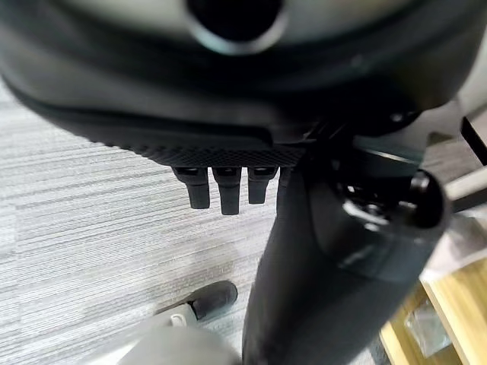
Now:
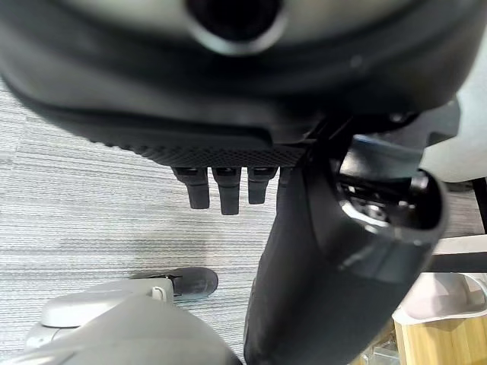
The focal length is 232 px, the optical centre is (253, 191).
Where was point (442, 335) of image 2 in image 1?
[471, 278]
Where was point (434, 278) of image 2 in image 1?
hidden
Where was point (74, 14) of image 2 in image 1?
on the gripper
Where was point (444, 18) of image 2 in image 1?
on the gripper
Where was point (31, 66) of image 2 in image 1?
on the gripper
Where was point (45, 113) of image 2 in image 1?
on the gripper
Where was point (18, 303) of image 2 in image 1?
out of view
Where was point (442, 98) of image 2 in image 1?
on the gripper
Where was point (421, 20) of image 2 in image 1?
on the gripper
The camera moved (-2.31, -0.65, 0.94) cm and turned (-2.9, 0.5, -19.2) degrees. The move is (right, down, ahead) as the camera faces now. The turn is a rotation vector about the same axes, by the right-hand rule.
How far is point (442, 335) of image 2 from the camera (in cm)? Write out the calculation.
Same point in image 1: (471, 278)
Lens distortion: small
Corrected for the turn = (471, 278) rotated by (2.9, -0.5, 19.2) degrees = (425, 328)
Parallax in x = 425 − 442 = -17 px
Pixels from centre = 425 − 253 = 172 px
Depth = (focal length × move right − pixels from centre × move ahead) / parallax = (232 × (-2.31) − 172 × 0.94) / (-17) = (-535.92 − 161.68) / (-17) = -697.6 / (-17) = 41.0 cm
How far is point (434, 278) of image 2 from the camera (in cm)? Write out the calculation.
Same point in image 1: hidden, so can't triangulate
Estimated depth ≈ 39.8 cm
